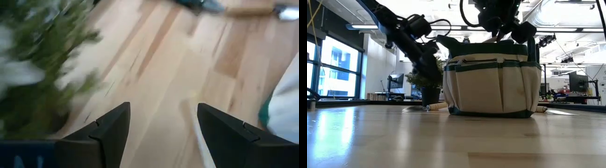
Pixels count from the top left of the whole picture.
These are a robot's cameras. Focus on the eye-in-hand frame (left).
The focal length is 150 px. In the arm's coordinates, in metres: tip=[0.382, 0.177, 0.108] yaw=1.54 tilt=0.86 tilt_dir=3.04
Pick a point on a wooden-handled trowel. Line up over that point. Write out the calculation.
Wooden-handled trowel: at (250, 11)
Going straight down, the gripper lands at: (153, 136)
Error right in the picture ~ 0.188 m
Error up in the picture ~ 0.230 m
Picture right, in the arm's axes = (cos(yaw), sin(yaw)) = (cos(1.54), sin(1.54)) = (0.031, 1.000)
Picture up, in the arm's axes = (-sin(yaw), cos(yaw)) = (-1.000, 0.031)
Move = error right * picture right + error up * picture up = 0.188 * (0.031, 1.000) + 0.230 * (-1.000, 0.031) = (-0.224, 0.195) m
Goal = tip + move = (0.382, 0.177) + (-0.224, 0.195) = (0.158, 0.372) m
Length of the move = sqrt((-0.224)**2 + 0.195**2) = 0.297 m
Lined up already (within 0.02 m)? 0.297 >= 0.02, so no
